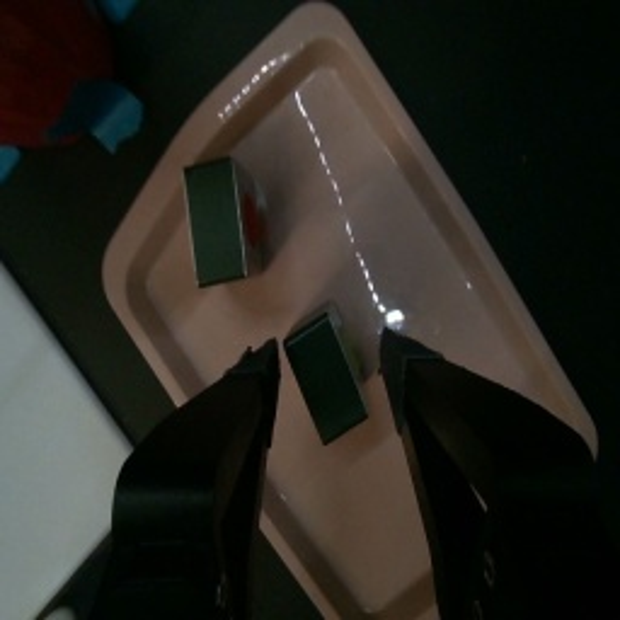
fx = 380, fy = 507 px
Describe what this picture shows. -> In a dim scene, two dark gripper fingers reach over a pink tray holding two small boxes with dark green tops, with a white surface at the lower left and a red object with blue pieces at the upper left.
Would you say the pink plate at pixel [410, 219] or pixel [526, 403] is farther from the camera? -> the pink plate at pixel [410, 219]
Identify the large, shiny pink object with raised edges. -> It is a pink tray.
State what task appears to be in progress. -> The gripper seems to be picking up or placing a small green box on the pink tray.
